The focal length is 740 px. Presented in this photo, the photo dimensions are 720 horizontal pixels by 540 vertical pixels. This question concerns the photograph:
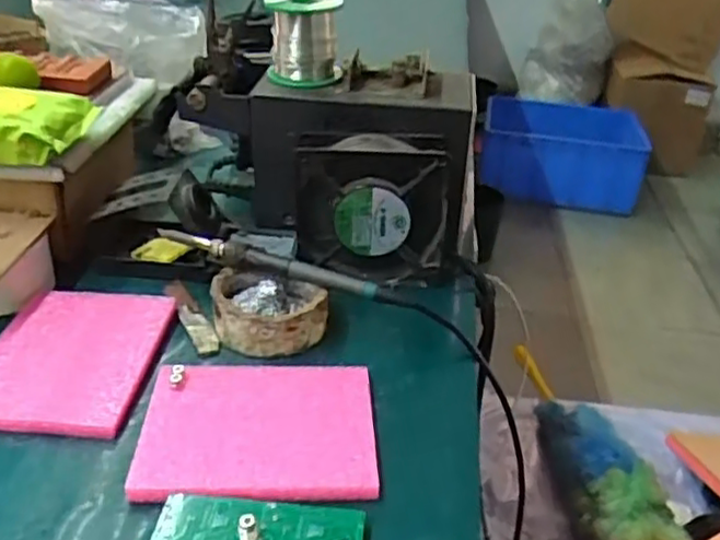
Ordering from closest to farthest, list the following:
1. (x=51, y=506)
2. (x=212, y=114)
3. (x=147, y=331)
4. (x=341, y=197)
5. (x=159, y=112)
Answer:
(x=51, y=506)
(x=147, y=331)
(x=341, y=197)
(x=212, y=114)
(x=159, y=112)

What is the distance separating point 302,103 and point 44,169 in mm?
213

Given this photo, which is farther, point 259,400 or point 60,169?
point 60,169

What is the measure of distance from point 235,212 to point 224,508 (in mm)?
392

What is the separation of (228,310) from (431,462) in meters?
0.18

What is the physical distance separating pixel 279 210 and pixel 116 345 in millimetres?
211

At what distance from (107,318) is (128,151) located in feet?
0.76

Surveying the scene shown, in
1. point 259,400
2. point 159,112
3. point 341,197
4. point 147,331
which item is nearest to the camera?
point 259,400

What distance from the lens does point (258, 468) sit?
42.2cm

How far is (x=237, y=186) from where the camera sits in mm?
681

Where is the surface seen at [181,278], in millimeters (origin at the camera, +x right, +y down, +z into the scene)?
(-149, 7, 613)

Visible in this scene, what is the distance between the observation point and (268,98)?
0.62 metres

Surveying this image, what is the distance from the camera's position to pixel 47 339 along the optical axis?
519 mm

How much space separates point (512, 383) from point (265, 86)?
0.70 metres

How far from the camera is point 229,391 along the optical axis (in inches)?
18.82

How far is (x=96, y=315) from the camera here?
55.2cm

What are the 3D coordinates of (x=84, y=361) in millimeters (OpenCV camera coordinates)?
(-186, 62, 498)

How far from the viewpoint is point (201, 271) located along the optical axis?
62.1cm

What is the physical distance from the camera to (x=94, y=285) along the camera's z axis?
0.61 m

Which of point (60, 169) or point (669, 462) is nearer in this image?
point (60, 169)

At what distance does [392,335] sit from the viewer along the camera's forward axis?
571 mm

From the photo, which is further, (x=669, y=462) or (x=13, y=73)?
(x=669, y=462)

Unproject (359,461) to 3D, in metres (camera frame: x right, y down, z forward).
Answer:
(0.000, 0.111, 0.428)
